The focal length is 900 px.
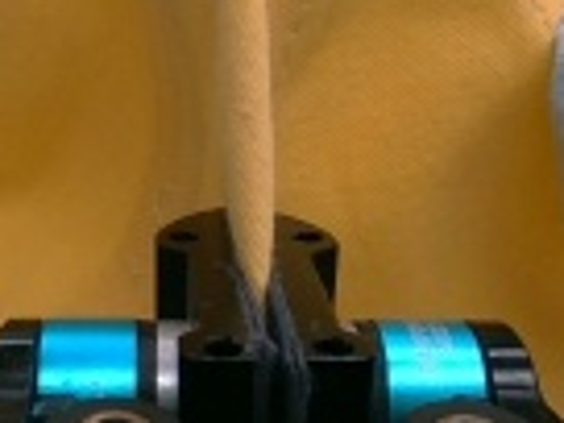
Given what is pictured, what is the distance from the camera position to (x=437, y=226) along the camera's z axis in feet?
0.53

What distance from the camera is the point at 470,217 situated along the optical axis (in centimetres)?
16.2

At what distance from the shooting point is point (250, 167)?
114 millimetres

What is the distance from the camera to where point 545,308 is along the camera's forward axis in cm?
16.7

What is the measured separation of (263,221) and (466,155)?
0.06 m

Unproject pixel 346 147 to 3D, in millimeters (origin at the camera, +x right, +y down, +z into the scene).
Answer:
(10, -11, 156)

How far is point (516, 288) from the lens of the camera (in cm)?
16.6

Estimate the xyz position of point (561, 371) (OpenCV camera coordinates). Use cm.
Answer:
(4.9, 2.9, 17.0)

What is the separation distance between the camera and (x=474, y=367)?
0.289ft

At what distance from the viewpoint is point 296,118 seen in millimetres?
153

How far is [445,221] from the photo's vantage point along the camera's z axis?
6.33 inches

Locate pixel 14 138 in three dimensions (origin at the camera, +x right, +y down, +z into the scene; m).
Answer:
(-0.050, -0.014, 0.163)

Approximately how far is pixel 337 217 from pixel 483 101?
3.0cm

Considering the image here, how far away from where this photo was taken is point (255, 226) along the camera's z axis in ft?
0.36
